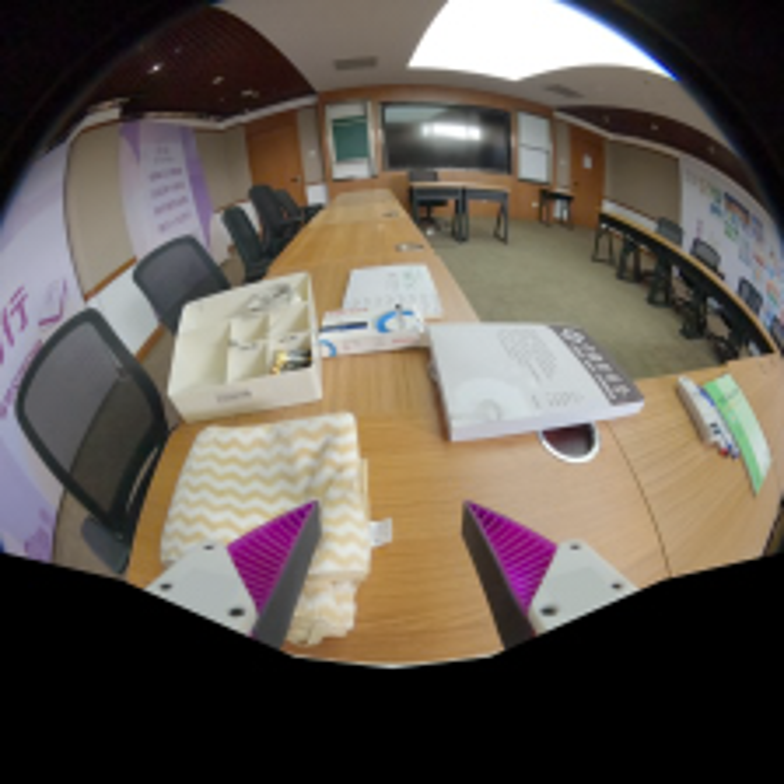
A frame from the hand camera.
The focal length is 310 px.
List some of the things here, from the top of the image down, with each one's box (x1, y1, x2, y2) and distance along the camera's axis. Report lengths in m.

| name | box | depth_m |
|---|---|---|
| black mesh office chair | [248, 186, 301, 259] | 1.863 |
| black mesh office chair | [220, 206, 273, 284] | 1.336 |
| black mesh office chair | [133, 234, 231, 336] | 0.932 |
| thick white book | [343, 262, 441, 318] | 0.598 |
| white compartment storage box | [168, 273, 322, 420] | 0.401 |
| thick white book | [430, 322, 644, 441] | 0.361 |
| yellow white chevron cloth | [161, 413, 371, 644] | 0.227 |

